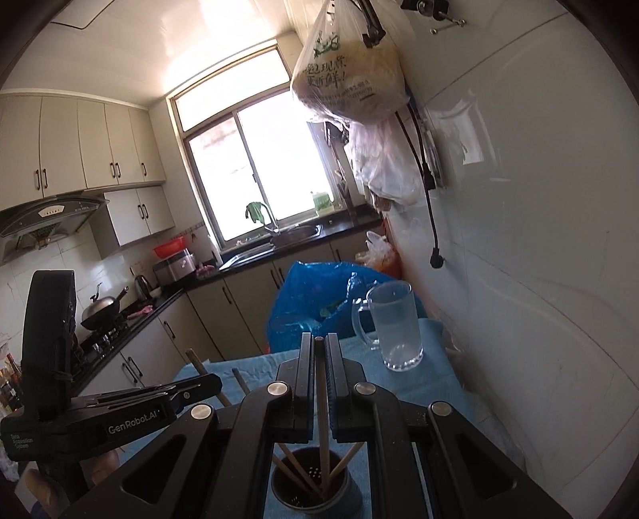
Is the spot at (321, 133) nearer the camera than the spot at (282, 310), or is it the reverse? -> the spot at (282, 310)
Is the spot at (514, 193) nearer the camera than the spot at (187, 105), or is it the reverse? -> the spot at (514, 193)
What's the z-distance of the spot at (251, 272) from the camera? -> 5.0 feet
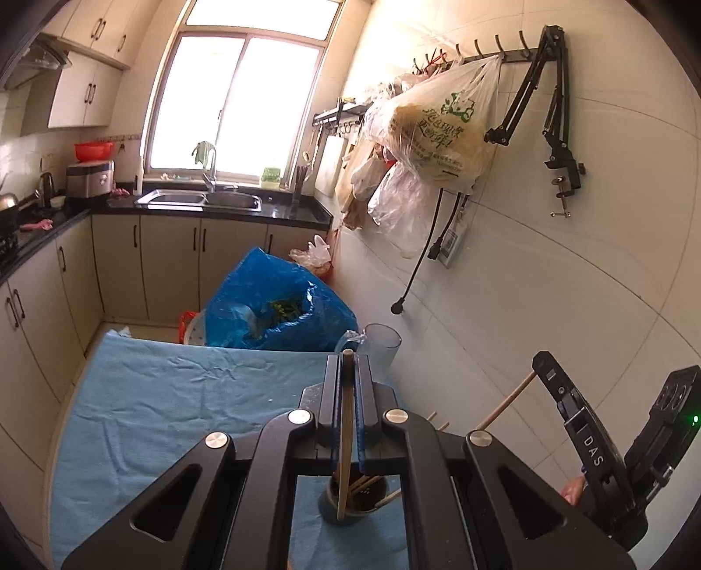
Is the spot at (271, 192) nearer the camera than the spot at (352, 295), or is it the reverse? -> the spot at (352, 295)
Is the spot at (509, 277) nearer the camera than the spot at (161, 111), or is it the reverse? -> the spot at (509, 277)
What's the z-distance of the spot at (460, 374) from the camera? -> 1.8 feet
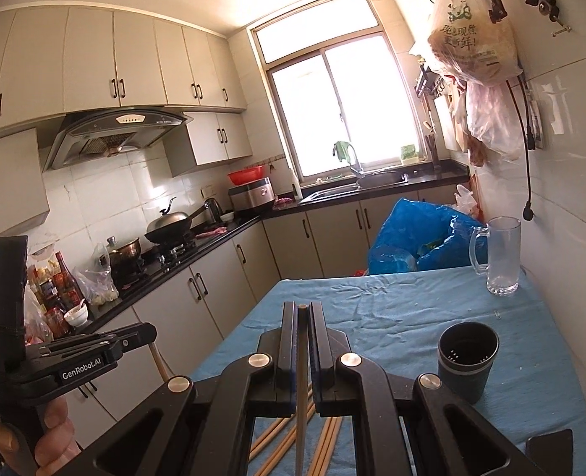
Is the spot at (105, 249) nearer the camera than the spot at (298, 85), or is it the reverse? -> the spot at (105, 249)
Is the spot at (325, 118) nearer the camera than the spot at (447, 87), or is it the reverse? -> the spot at (447, 87)
What's the z-distance of the spot at (258, 120) from the camera? -> 7.2 feet
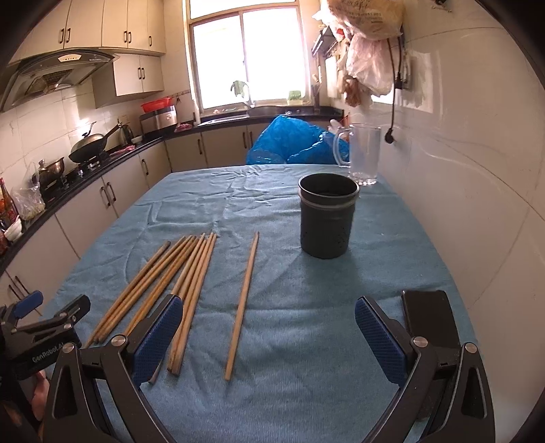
Is the spot at (144, 285) nearer the camera than the spot at (263, 414), or is it the reverse? -> the spot at (263, 414)
Is the spot at (161, 97) nearer the camera than the spot at (266, 369), or is it the reverse? -> the spot at (266, 369)
What's the z-distance of the spot at (209, 142) from the camera? -> 4.9 feet
